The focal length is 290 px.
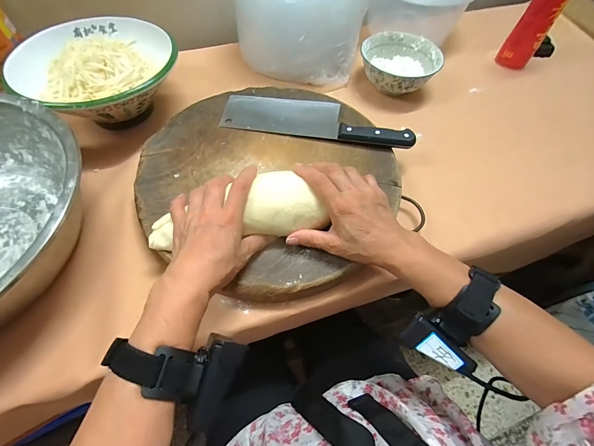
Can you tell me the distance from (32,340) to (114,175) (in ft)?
0.773

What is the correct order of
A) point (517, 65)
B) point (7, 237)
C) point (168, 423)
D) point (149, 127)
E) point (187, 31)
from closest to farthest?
point (168, 423) → point (7, 237) → point (149, 127) → point (517, 65) → point (187, 31)

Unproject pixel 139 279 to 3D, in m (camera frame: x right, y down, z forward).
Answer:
(-0.195, 0.069, 0.360)

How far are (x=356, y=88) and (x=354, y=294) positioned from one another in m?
0.419

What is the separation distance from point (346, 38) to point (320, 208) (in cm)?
39.4

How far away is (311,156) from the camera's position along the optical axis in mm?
422

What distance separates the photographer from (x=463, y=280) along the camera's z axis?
0.281 m

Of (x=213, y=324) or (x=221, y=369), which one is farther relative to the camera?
(x=213, y=324)

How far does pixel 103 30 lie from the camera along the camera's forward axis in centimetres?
50.4

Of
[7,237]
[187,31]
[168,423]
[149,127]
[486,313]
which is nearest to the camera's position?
[168,423]

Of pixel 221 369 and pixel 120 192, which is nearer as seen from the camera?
pixel 221 369

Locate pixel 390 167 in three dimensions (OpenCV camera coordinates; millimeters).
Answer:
(133, -80, 416)

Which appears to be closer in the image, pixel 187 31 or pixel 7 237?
pixel 7 237

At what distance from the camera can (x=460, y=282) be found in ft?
0.922

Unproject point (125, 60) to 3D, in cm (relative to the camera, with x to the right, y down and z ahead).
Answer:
(-25.6, -24.3, 43.4)

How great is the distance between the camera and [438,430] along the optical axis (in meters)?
0.303

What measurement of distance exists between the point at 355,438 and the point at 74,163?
39.3 cm

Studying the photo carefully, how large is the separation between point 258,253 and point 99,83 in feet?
1.120

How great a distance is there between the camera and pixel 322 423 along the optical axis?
1.005 feet

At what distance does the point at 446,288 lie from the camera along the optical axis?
0.922ft

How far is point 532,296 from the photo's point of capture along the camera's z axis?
113.5cm

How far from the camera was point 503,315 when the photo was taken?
26.4 cm

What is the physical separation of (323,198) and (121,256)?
10.56 inches
